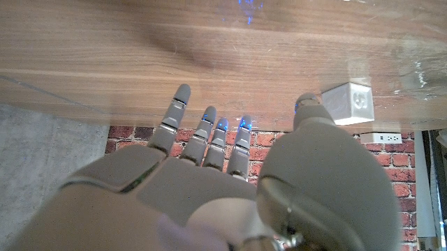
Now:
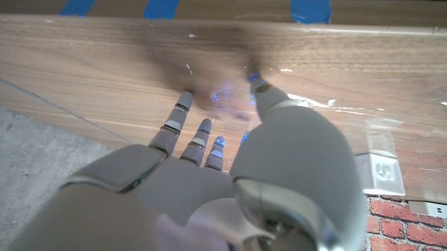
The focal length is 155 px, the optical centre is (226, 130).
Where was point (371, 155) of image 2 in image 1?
[351, 85]
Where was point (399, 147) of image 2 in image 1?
[383, 67]
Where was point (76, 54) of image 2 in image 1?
out of view
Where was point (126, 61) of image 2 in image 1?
out of view
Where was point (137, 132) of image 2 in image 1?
[79, 86]
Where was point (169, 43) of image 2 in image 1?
out of view
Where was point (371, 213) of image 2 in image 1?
hidden
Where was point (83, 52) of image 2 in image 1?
out of view
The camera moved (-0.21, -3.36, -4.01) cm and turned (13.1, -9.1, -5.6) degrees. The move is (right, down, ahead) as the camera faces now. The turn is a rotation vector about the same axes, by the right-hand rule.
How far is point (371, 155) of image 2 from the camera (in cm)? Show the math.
Same point in image 1: (351, 85)
Lens distortion: small
With the camera's turn undone = (351, 85) rotated by (-13.1, 9.1, 5.6) degrees = (395, 133)
Disparity in x = 395 - 371 = 24 px
Pixels from centre = 395 - 226 = 169 px
Depth = (focal length × move right - pixels from centre × move ahead) / disparity = (155 × (-0.21) - 169 × (-4.01)) / 24 = (-32.55 - (-677.69)) / 24 = 645.14 / 24 = 26.9 cm
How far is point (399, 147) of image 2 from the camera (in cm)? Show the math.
Same point in image 1: (383, 67)
Lens distortion: small
With the camera's turn undone = (383, 67) rotated by (-13.1, 9.1, 5.6) degrees = (435, 116)
Disparity in x = 435 - 399 = 36 px
Pixels from centre = 435 - 226 = 209 px
Depth = (focal length × move right - pixels from centre × move ahead) / disparity = (155 × (-0.21) - 209 × (-4.01)) / 36 = (-32.55 - (-838.09)) / 36 = 805.54 / 36 = 22.4 cm
